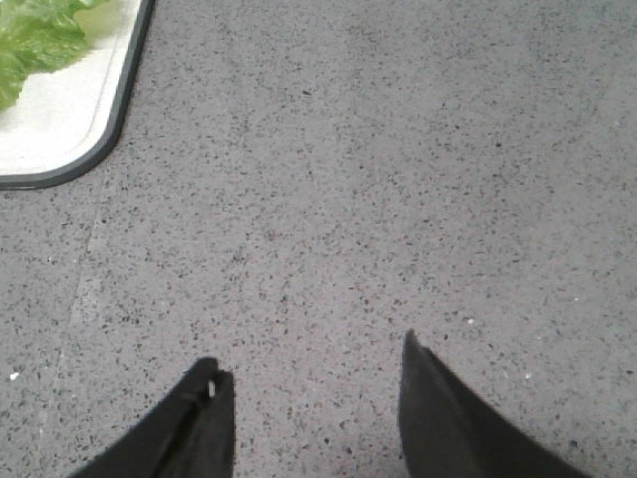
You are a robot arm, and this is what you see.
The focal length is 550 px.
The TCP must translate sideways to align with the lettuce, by 19.5cm to the left.
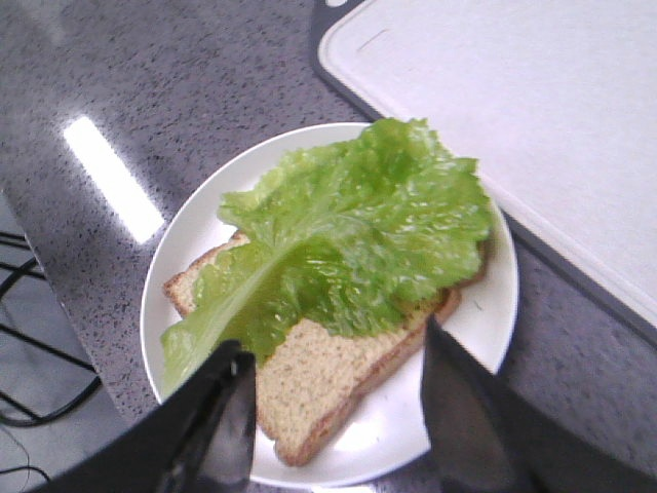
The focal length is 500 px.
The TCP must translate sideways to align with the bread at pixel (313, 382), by 0.9cm to the left.
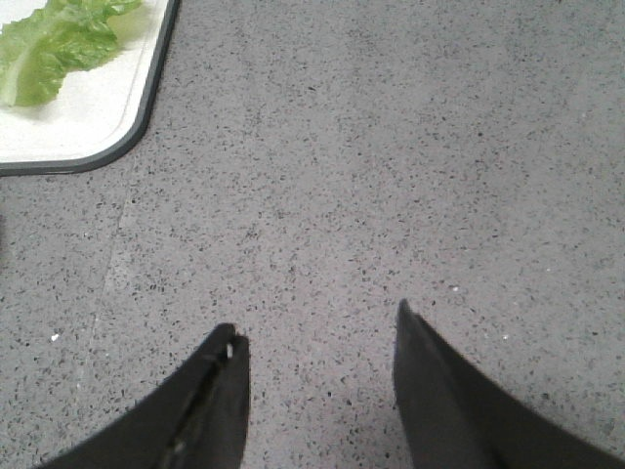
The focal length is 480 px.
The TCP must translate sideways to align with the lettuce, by 19.6cm to the left.
